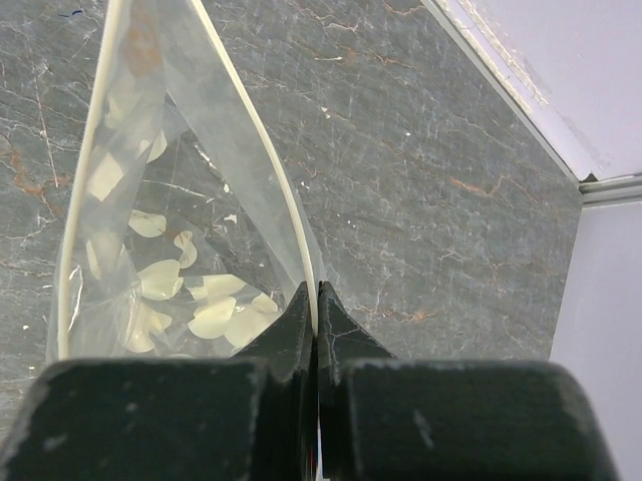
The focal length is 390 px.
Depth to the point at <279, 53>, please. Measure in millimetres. Looks like 354mm.
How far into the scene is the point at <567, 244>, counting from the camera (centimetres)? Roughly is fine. I'd say 60cm.
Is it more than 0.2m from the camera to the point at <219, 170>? Yep
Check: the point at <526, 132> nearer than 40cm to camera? Nope
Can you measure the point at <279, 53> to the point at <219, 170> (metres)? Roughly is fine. Close to 0.12m.
